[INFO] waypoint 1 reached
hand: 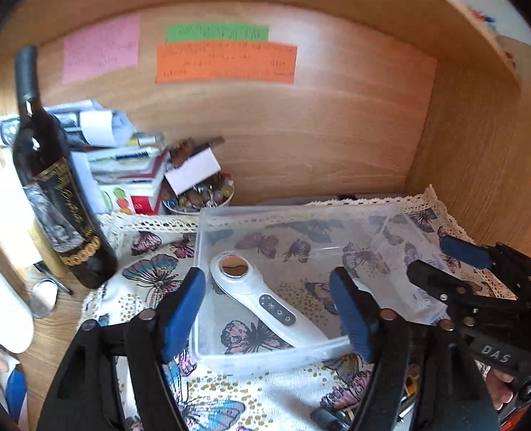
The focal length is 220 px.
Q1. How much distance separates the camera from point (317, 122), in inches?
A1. Roughly 13.3 in.

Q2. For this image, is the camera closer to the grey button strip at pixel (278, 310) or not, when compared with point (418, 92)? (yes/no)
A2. Yes.

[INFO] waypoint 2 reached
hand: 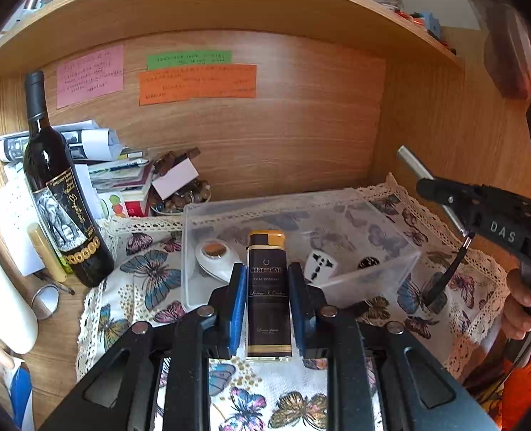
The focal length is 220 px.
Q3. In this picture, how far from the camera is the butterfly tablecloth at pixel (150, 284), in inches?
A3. Roughly 9.3 in.

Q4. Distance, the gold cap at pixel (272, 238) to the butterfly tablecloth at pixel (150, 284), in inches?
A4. Roughly 7.6 in.

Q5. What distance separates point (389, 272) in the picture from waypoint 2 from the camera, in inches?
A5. Roughly 8.0 in.

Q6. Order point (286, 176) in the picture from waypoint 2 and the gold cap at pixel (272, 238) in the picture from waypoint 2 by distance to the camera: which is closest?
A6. The gold cap at pixel (272, 238) in the picture from waypoint 2.

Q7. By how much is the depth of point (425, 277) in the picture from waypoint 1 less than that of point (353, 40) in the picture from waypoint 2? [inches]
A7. 6.7 in.

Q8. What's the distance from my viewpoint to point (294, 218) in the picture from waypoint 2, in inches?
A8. Roughly 15.0 in.

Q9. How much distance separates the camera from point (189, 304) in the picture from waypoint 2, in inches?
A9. Roughly 5.9 in.

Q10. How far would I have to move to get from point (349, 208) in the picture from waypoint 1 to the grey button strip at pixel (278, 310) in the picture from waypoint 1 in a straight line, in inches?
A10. Roughly 9.0 in.

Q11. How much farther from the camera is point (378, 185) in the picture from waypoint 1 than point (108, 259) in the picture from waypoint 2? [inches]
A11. 7.6 in.

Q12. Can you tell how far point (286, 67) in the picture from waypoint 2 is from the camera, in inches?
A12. Roughly 13.2 in.

